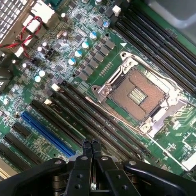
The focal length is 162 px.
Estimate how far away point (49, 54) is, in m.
0.204
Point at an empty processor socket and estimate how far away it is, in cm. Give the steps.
Location: (138, 96)
Edges: (120, 80), (154, 111)
Span in the image = sqrt((154 - 120)^2 + (111 - 80)^2) = 46 px
Physical span: about 5.9 cm
Distance = focal length * physical span / span in the image = 162 * 5.9 / 46 = 20.8 cm
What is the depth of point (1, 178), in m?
0.234
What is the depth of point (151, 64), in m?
0.202
